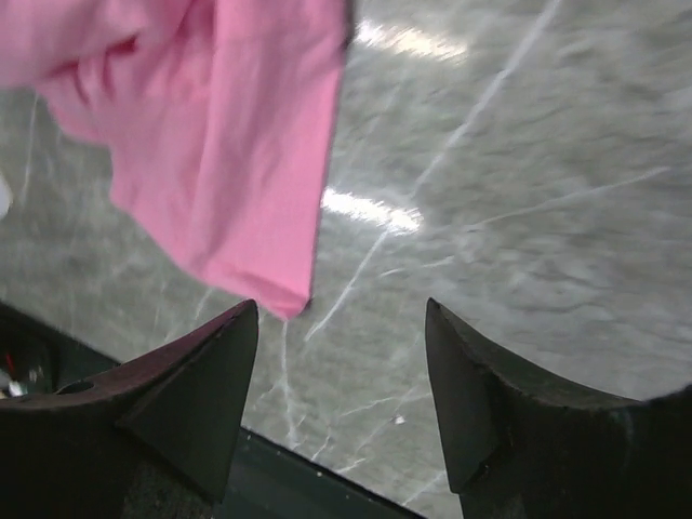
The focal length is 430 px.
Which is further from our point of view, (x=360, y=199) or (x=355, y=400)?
(x=355, y=400)

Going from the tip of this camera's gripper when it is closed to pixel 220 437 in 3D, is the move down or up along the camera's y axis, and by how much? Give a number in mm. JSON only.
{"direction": "down", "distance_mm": 27}

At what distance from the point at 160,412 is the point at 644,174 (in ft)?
0.697

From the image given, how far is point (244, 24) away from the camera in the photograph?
23.2 cm

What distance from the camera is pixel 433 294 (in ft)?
0.812

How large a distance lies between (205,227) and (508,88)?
8.11 inches

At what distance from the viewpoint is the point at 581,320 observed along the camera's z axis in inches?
8.66

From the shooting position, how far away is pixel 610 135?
19.1 cm

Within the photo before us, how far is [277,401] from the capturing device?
1.060ft

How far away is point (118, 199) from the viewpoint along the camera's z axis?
32.3 centimetres

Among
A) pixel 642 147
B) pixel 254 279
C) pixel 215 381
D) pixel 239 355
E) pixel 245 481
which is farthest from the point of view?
pixel 245 481

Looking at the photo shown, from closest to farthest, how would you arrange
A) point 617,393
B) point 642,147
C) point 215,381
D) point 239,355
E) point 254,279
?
1. point 215,381
2. point 239,355
3. point 642,147
4. point 617,393
5. point 254,279

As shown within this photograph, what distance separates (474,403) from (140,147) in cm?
29.1

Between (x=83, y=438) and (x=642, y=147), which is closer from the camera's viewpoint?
(x=83, y=438)

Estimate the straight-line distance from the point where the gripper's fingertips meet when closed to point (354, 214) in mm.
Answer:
112

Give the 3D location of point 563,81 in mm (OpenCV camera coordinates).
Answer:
(95, -80, 192)

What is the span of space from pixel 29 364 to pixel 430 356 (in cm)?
47.0

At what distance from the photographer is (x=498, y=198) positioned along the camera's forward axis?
0.715 ft

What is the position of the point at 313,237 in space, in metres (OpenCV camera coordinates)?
(-0.026, -0.013, 0.266)

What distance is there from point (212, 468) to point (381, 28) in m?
0.208

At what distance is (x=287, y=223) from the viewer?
270 mm

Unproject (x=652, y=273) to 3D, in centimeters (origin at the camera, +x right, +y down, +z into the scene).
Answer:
(14.2, 0.7, 20.1)

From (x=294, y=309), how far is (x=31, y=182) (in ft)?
0.876

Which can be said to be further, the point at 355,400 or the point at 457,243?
the point at 355,400

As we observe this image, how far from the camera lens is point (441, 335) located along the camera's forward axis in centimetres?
11.6

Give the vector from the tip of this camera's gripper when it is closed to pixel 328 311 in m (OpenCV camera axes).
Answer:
(-0.012, 0.017, 0.131)

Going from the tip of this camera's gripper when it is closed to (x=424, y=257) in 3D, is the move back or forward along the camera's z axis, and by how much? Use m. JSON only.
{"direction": "forward", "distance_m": 0.094}
